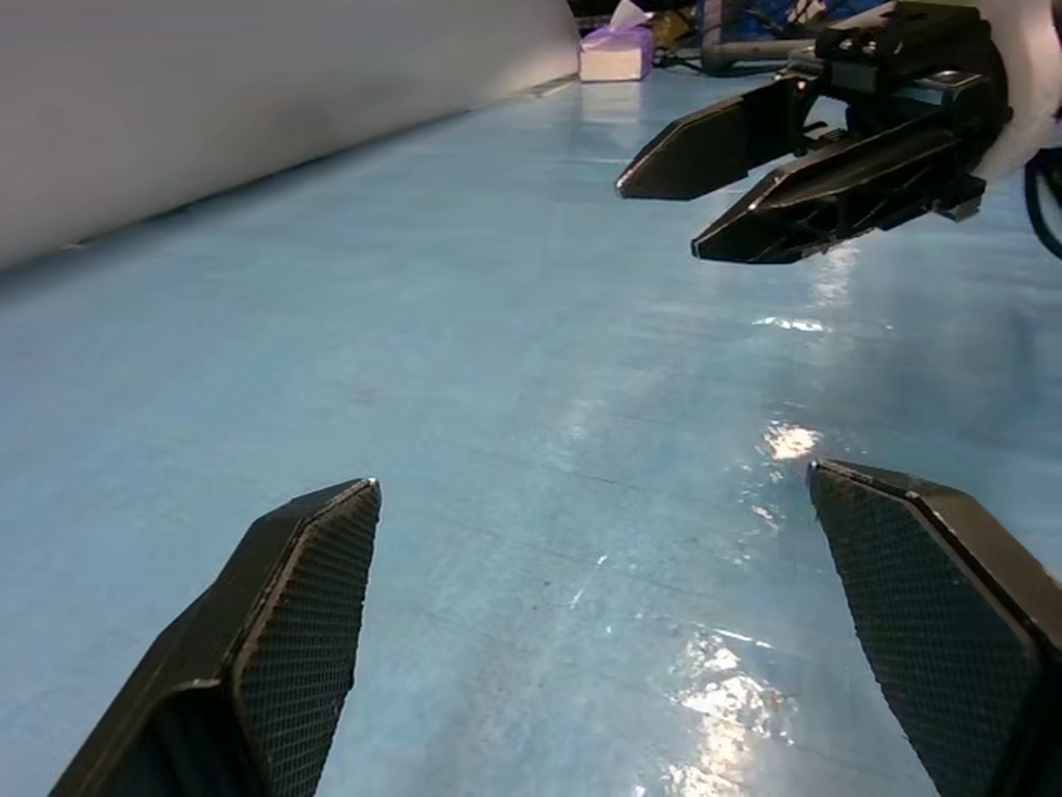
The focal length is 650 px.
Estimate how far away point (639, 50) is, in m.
0.888
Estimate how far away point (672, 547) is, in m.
0.191
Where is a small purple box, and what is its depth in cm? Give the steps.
Position in the image: (619, 52)
Endpoints: (581, 41), (652, 41)
Apparent size = 652 − 581 = 71 px
True size ≈ 10.0 cm
Distance from the camera = focal length × true size / apparent size = 650 × 10.0 / 71 = 91.5 cm
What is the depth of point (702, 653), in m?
0.162
